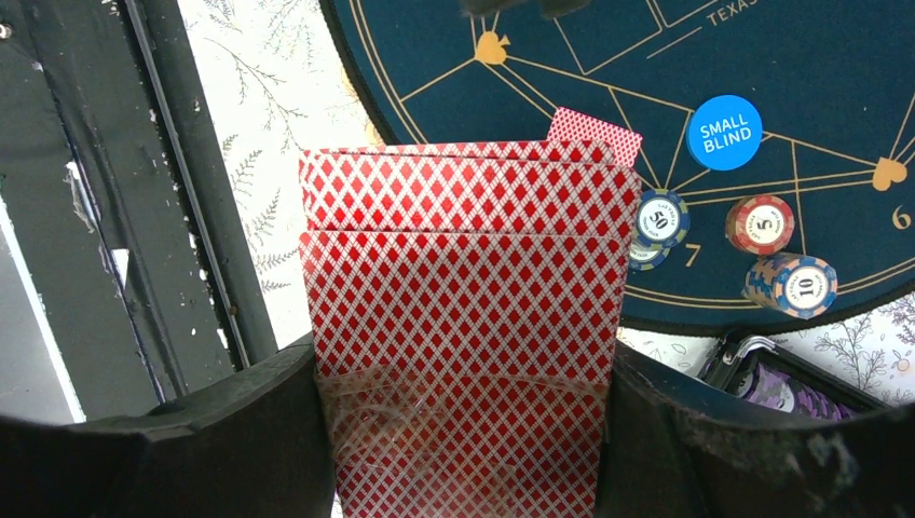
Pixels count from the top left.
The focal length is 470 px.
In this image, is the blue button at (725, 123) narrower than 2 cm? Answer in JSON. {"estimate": false}
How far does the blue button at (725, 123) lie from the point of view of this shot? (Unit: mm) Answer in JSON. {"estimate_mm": 314}
